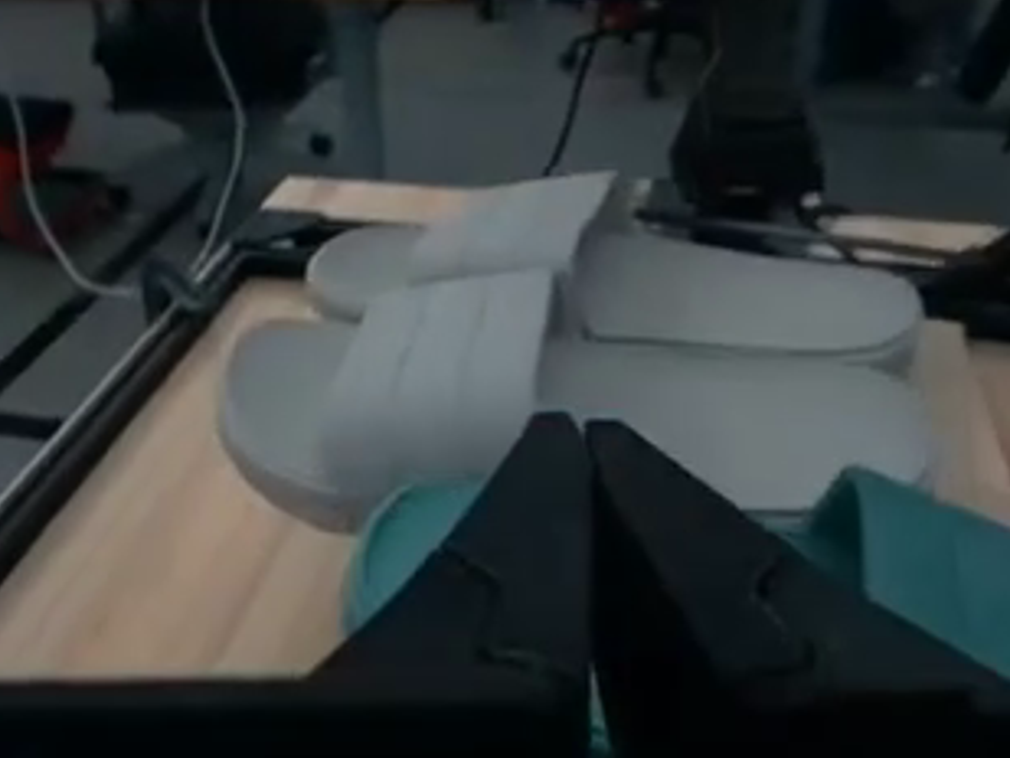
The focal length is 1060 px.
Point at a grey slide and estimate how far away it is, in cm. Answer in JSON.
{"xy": [384, 403], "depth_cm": 34.0}
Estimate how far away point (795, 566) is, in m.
0.072
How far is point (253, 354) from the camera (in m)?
0.407
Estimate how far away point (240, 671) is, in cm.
49.3
